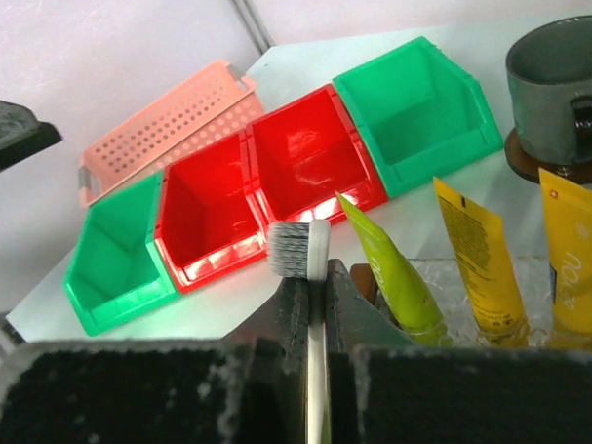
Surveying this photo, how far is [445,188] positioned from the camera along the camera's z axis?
8.12 inches

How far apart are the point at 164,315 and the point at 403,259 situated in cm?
33.4

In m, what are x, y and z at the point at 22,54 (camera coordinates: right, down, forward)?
(-0.408, -0.251, 0.645)

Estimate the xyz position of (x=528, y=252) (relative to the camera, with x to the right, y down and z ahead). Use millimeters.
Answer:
(189, 25, 329)

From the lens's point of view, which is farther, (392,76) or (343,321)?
(392,76)

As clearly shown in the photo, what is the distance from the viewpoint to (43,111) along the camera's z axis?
679mm

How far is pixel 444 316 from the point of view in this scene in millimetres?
276

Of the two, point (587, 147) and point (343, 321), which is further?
point (587, 147)

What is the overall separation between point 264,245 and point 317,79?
1.261 feet

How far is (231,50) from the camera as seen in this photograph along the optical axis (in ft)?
2.932

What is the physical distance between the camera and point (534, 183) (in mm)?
368

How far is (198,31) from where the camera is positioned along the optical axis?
0.835 meters

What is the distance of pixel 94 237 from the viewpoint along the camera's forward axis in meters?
0.549

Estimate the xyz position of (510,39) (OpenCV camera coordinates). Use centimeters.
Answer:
(28.3, -24.0, 53.3)

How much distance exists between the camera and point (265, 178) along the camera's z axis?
0.463 m

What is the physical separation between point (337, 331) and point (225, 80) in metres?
0.704

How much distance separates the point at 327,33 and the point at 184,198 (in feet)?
1.534

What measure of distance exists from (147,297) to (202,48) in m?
0.577

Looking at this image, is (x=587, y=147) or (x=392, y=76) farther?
(x=392, y=76)

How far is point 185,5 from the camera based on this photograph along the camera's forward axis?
31.73 inches

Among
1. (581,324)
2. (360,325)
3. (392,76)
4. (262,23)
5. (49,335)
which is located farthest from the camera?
(262,23)

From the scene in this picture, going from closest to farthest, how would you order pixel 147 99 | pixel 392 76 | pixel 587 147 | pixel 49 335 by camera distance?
1. pixel 587 147
2. pixel 392 76
3. pixel 49 335
4. pixel 147 99

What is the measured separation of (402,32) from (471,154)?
1.231 feet
